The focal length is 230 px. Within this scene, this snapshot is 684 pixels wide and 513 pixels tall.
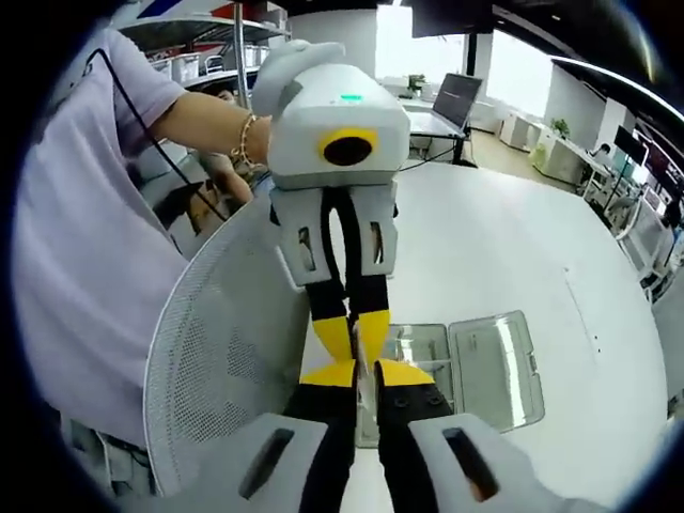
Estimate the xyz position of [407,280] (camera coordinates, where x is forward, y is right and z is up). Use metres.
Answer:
(0.387, 0.086, -0.036)

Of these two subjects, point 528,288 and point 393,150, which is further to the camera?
point 528,288

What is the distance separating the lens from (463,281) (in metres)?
0.383

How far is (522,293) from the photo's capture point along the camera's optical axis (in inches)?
14.18

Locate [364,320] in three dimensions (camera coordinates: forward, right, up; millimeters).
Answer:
(136, 4, -37)

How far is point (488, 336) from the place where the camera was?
0.258 metres

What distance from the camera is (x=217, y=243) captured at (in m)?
0.248

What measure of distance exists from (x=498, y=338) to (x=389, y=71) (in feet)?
14.812

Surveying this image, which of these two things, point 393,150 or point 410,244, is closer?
point 393,150

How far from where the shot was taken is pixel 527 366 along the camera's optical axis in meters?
0.207

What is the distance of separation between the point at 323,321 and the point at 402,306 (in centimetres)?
24.4

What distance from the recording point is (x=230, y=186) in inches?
37.36

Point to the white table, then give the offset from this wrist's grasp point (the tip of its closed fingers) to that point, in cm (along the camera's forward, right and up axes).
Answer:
(534, 257), offset (29.7, 41.6, 6.2)

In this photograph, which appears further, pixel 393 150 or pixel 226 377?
pixel 226 377

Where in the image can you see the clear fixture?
(470, 369)

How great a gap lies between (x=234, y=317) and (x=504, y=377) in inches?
14.11

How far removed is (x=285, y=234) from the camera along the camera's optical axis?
0.128 m

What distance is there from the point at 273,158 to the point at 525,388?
34.0 cm

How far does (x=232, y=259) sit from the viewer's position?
266 millimetres
